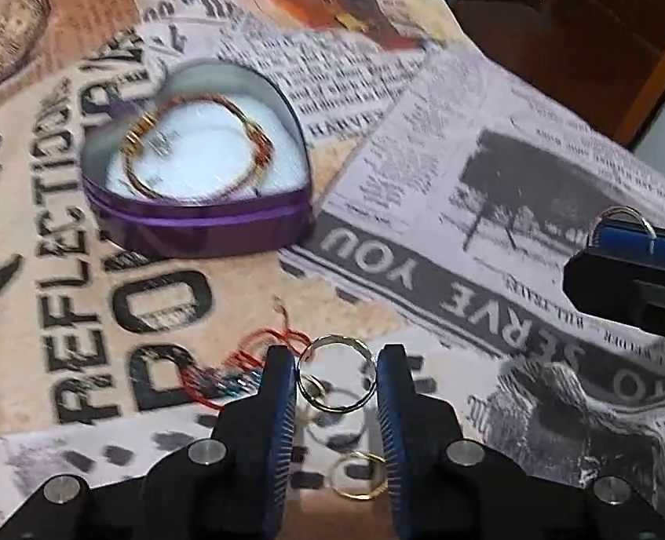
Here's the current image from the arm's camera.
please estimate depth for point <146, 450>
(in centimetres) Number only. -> 14
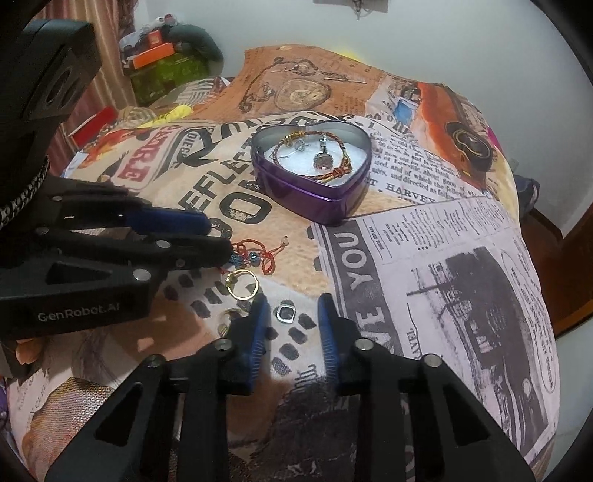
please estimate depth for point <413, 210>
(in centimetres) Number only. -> 17
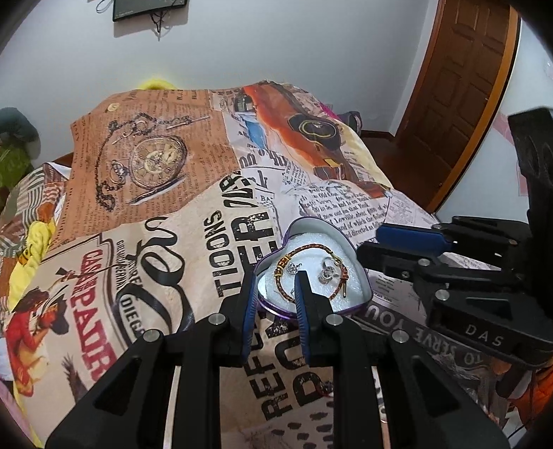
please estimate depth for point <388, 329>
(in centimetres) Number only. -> 17
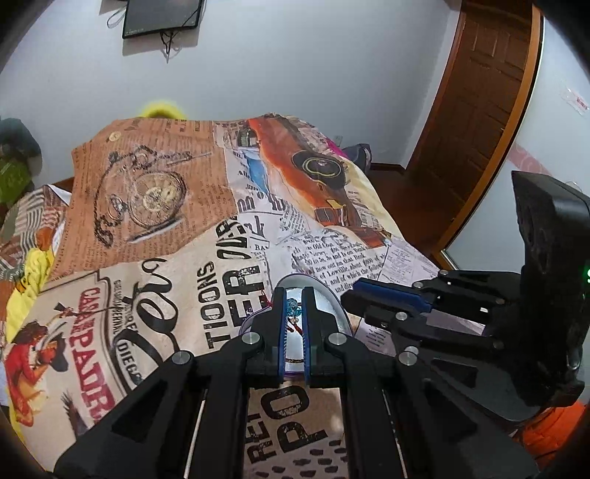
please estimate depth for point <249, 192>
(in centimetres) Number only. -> 41
